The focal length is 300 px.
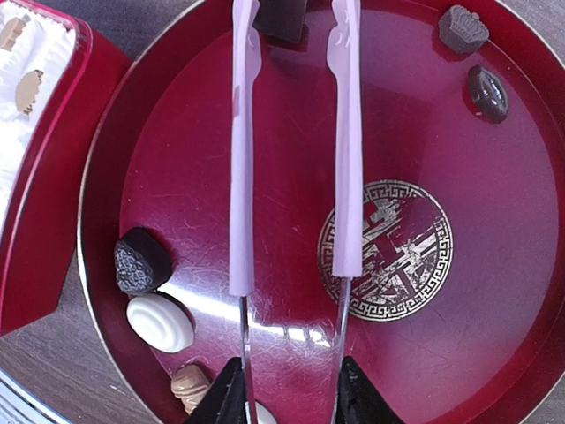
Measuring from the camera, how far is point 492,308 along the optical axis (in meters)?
0.136

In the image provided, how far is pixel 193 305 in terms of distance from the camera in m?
0.144

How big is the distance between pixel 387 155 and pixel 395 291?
0.067 meters

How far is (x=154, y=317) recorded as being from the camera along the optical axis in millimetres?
132

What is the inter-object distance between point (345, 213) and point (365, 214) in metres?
0.055

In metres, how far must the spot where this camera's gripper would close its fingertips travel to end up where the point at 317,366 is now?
0.059

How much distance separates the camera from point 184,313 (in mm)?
144

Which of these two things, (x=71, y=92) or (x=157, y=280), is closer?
(x=71, y=92)

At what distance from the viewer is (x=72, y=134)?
0.107 metres

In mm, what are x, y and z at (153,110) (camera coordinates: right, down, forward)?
(-70, -52, 140)

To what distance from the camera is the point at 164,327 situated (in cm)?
13.2

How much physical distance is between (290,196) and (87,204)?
0.099m

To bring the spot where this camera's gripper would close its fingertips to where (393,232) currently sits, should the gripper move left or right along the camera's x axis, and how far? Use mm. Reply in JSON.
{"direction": "right", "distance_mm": 49}

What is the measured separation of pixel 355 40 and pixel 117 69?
0.348 ft

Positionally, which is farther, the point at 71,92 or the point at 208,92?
the point at 208,92

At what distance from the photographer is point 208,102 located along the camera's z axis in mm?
139

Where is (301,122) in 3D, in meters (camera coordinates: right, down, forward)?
(0.007, -0.041, 0.137)

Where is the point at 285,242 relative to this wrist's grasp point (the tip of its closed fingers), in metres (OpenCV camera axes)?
(-0.002, -0.039, 0.048)

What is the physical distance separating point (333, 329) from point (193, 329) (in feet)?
0.238

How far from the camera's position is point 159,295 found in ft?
0.473

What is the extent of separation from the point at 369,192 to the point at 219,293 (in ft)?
0.289

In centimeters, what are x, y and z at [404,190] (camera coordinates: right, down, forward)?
(5.6, -0.9, 13.6)

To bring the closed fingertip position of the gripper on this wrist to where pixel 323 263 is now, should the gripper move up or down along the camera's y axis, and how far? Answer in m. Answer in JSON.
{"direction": "up", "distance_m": 0.029}

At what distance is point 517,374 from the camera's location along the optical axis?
0.446 ft

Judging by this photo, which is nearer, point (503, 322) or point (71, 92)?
point (71, 92)
